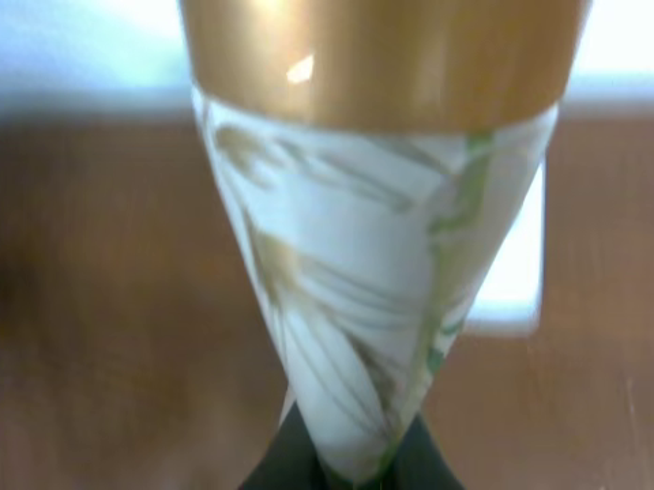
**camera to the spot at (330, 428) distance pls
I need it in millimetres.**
72 millimetres

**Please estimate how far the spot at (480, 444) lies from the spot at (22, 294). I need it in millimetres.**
367 millimetres

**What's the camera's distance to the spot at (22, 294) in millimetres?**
373 millimetres

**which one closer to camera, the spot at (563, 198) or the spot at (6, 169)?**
The spot at (563, 198)

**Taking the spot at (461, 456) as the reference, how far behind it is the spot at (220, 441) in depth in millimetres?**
50 millimetres

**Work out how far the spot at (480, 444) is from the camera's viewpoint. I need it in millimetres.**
215 millimetres

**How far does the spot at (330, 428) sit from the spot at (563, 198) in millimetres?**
217 millimetres

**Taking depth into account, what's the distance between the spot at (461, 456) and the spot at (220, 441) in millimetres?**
140 millimetres

